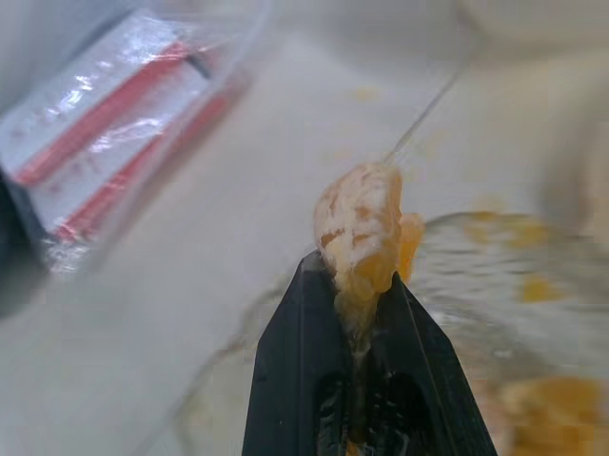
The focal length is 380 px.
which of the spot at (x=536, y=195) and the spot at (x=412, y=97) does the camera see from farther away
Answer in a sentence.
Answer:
Of the two, the spot at (x=536, y=195) and the spot at (x=412, y=97), the farther is the spot at (x=412, y=97).
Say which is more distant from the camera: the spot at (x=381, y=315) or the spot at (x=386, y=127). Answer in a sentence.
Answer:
Comparing the spot at (x=386, y=127) and the spot at (x=381, y=315), the more distant object is the spot at (x=386, y=127).
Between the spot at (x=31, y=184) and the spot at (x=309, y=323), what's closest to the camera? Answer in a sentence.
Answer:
The nearer to the camera, of the spot at (x=31, y=184) and the spot at (x=309, y=323), is the spot at (x=309, y=323).
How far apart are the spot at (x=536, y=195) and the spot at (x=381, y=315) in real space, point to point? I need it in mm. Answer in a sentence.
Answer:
In the real scene, the spot at (x=536, y=195) and the spot at (x=381, y=315) are separated by 165 mm, point to point.
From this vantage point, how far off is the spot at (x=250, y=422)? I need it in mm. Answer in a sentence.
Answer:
As far as I can tell, the spot at (x=250, y=422) is 57 mm from the camera.
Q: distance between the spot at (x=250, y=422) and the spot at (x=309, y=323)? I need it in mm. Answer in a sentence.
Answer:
The direct distance between the spot at (x=250, y=422) and the spot at (x=309, y=323) works out to 18 mm.
